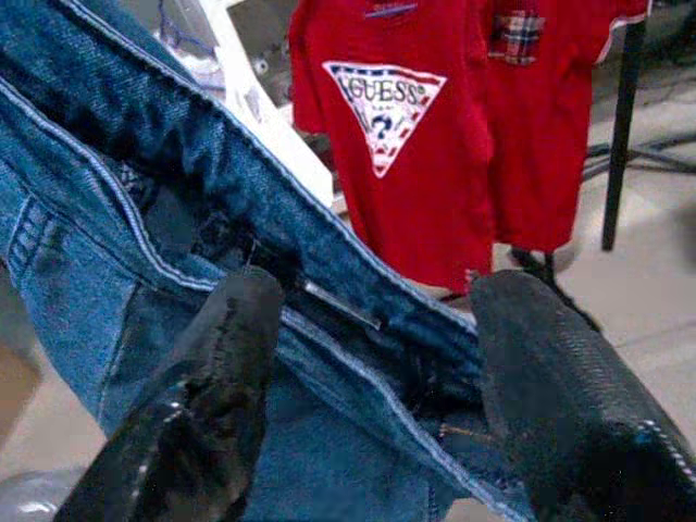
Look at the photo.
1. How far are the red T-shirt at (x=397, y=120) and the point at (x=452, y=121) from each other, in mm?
Roughly 96 mm
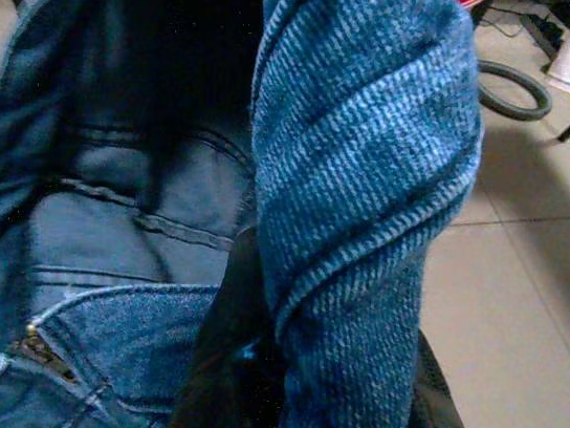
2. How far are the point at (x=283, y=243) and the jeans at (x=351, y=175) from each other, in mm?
Roughly 13 mm
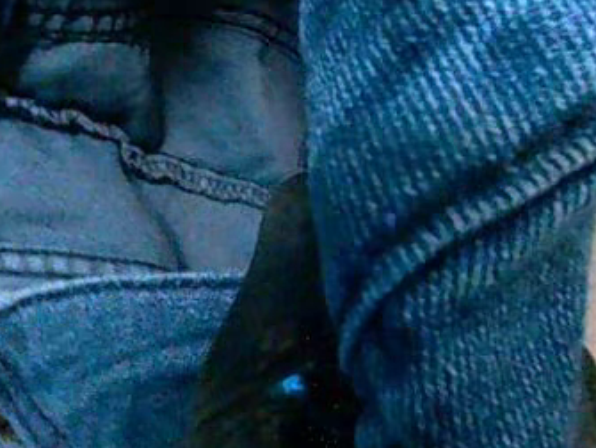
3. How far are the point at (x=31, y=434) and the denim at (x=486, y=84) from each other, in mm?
Roughly 107 mm
